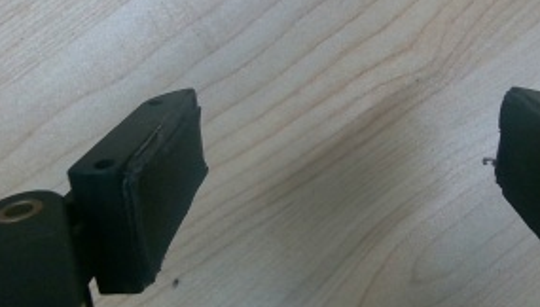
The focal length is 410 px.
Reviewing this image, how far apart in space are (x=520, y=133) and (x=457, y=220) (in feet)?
0.172

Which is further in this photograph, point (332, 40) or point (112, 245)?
point (332, 40)

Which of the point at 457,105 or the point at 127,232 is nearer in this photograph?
the point at 127,232

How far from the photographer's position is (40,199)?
0.252 feet

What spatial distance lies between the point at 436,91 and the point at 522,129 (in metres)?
0.046

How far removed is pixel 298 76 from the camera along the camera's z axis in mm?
135

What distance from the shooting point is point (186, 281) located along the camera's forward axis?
0.143 meters

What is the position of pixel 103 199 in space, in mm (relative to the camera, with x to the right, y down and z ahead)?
(-27, 8, 73)

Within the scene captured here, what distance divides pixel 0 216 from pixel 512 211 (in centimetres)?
13.7

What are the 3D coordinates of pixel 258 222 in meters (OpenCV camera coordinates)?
(-0.003, 0.023, 0.140)

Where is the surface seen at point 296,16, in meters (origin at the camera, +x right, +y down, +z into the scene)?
(0.009, -0.046, 0.134)

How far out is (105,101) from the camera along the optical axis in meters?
0.143

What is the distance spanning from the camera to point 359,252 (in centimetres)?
13.6

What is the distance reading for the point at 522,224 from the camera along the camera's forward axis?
0.130m

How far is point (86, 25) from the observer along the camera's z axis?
0.143m

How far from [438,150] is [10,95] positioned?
14.4 cm

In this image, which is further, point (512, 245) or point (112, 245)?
point (512, 245)

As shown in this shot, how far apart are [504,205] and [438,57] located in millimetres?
54

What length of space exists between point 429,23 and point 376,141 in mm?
43

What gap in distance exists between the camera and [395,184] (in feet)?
0.439

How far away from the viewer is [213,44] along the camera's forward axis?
138mm
